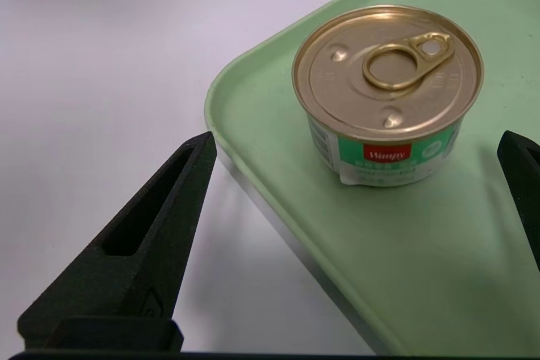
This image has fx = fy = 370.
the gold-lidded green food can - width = 6 centimetres.
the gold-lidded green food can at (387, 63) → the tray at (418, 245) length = 7 centimetres.
